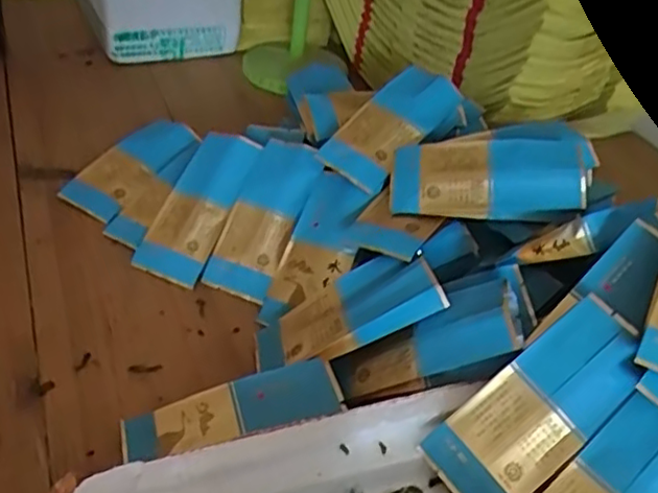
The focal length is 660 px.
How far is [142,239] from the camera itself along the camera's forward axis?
1.667 feet

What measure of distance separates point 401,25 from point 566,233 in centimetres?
37.4

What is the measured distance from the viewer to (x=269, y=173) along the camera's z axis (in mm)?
522

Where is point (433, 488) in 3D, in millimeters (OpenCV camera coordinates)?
(58, 133, 363)

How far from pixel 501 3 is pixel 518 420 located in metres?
0.374

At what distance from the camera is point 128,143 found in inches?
23.21

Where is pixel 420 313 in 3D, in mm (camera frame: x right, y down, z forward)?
(56, 42, 408)

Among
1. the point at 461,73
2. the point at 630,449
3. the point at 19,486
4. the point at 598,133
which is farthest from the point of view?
the point at 598,133

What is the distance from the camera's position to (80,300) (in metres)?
0.466

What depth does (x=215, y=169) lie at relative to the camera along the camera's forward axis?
0.525m

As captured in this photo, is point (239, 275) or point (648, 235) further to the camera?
point (239, 275)

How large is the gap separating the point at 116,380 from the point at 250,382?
0.295ft

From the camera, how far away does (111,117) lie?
778 mm

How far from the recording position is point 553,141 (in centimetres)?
45.4

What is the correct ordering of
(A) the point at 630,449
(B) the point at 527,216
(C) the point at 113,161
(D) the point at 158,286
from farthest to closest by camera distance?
(C) the point at 113,161 → (D) the point at 158,286 → (B) the point at 527,216 → (A) the point at 630,449

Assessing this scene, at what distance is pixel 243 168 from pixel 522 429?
0.291m

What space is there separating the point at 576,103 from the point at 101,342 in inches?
18.39

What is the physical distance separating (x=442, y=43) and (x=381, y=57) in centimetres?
9.8

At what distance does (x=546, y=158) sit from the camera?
0.448 metres

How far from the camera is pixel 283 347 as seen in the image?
1.419 ft

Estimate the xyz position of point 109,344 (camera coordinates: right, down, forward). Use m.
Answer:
(-0.147, 0.065, 0.441)

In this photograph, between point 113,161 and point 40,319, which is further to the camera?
point 113,161

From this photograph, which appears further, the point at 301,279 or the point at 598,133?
the point at 598,133
